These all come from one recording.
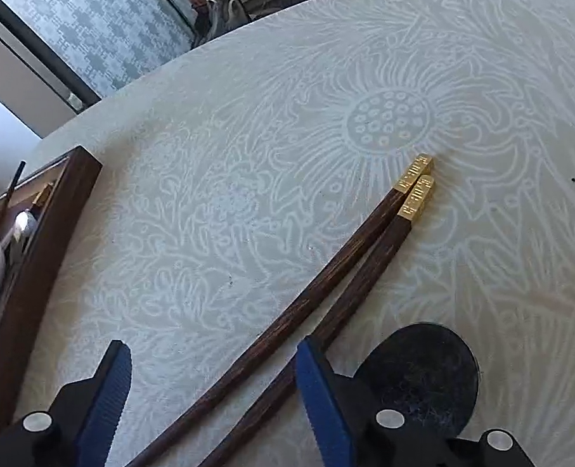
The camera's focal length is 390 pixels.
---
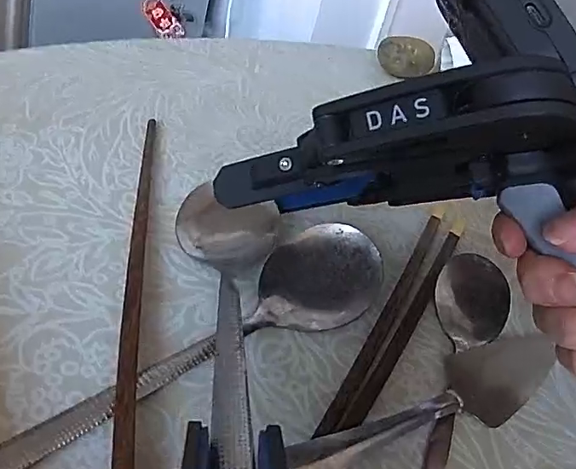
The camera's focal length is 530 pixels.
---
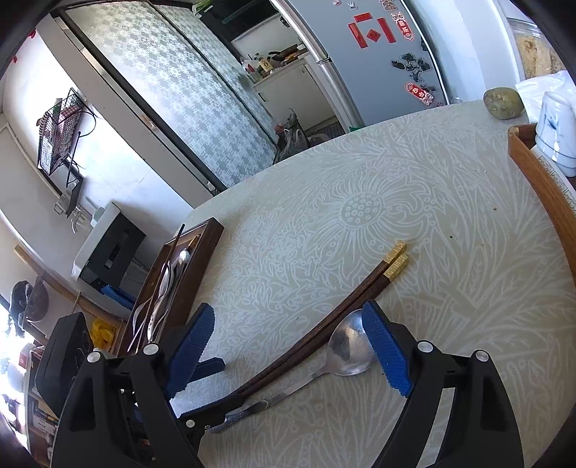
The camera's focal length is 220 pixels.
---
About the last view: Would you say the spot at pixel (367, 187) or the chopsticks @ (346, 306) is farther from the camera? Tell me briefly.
The spot at pixel (367, 187) sits farther back.
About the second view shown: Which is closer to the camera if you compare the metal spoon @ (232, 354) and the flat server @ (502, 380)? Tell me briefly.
The metal spoon sits closer.
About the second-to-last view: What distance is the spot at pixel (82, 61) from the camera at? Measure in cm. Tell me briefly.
About 36.3 cm.
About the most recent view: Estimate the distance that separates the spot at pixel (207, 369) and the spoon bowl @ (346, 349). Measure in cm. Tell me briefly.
The distance is about 13.0 cm.
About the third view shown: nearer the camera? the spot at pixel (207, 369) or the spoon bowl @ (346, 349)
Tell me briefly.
The closer one is the spoon bowl @ (346, 349).
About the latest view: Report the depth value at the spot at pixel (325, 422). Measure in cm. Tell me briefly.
Depth: 10.8 cm.
